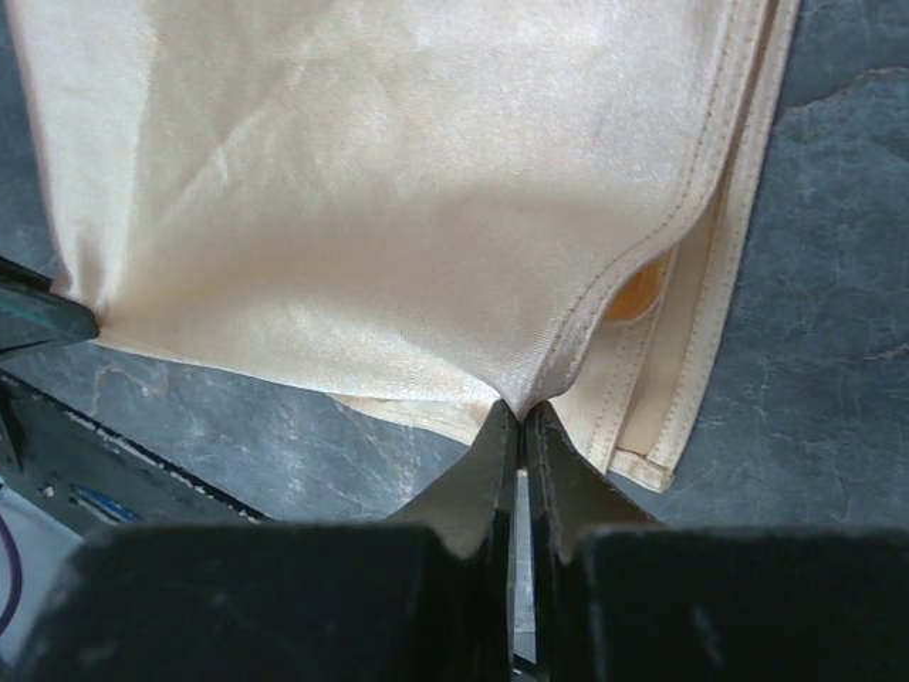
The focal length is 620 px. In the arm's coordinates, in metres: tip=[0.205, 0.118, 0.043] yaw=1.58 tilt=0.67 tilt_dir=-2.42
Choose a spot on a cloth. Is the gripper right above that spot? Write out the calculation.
Cloth: at (372, 185)
Spot straight below the gripper: (582, 358)
Error right in the picture ≈ -0.074 m
Error up in the picture ≈ 0.044 m
Picture right, in the arm's axes = (cos(yaw), sin(yaw)) = (cos(1.58), sin(1.58)) = (-0.009, 1.000)
Picture up, in the arm's axes = (-sin(yaw), cos(yaw)) = (-1.000, -0.009)
Move = error right × picture right + error up × picture up = -0.074 × (-0.009, 1.000) + 0.044 × (-1.000, -0.009) = (-0.043, -0.074) m
Target = tip + move = (0.205, 0.118) + (-0.043, -0.074) = (0.162, 0.044) m
Length of the move = √((-0.043)² + (-0.074)²) = 0.086 m
Lined up (within 0.02 m)? 0.086 ≥ 0.02, so no
